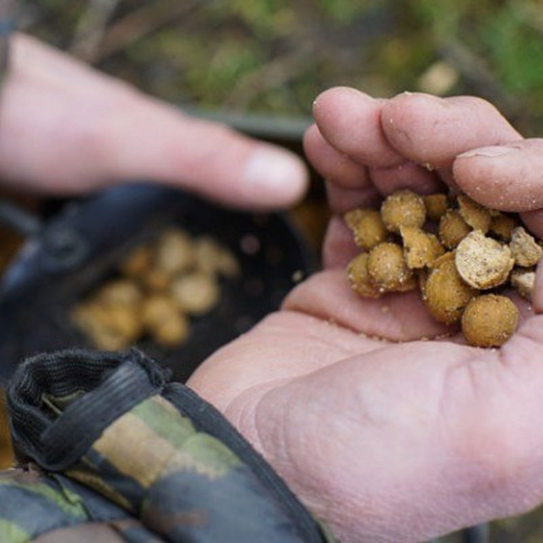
The depth at the pile of boilies seen at (156, 292) is 51.1 centimetres.
